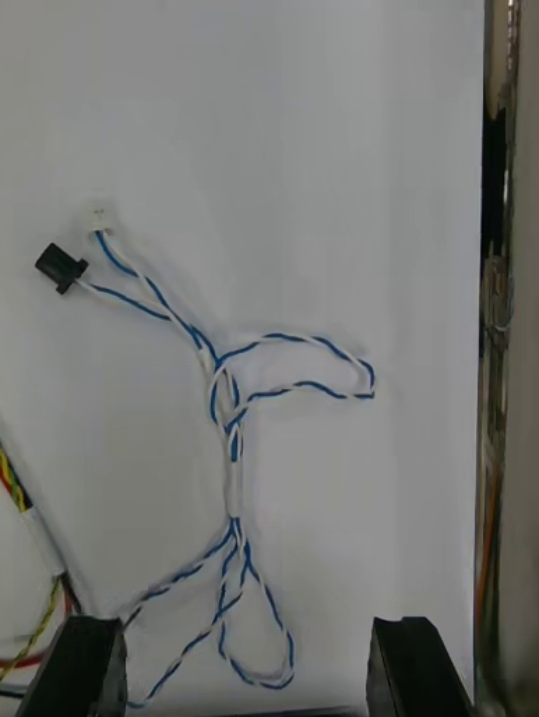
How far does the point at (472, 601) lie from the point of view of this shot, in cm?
18.0 cm.
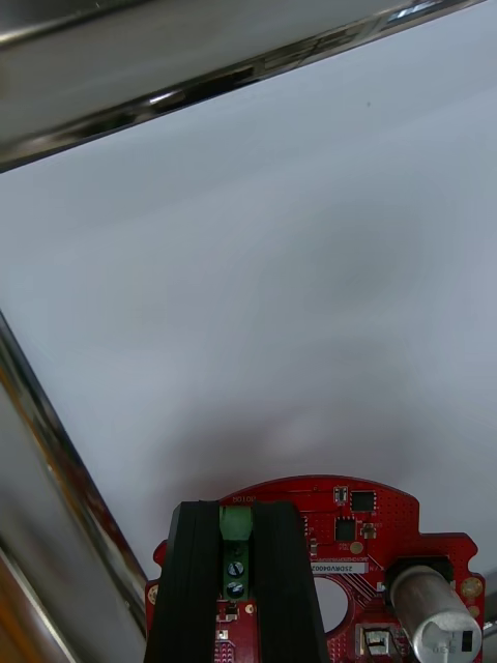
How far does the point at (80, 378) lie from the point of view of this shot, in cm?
12.2 cm.
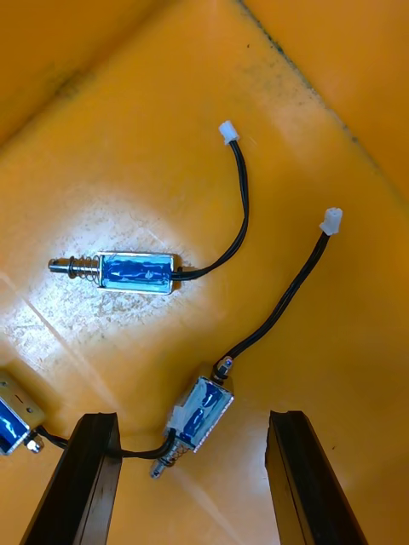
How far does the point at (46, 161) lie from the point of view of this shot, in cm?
14.2 cm.
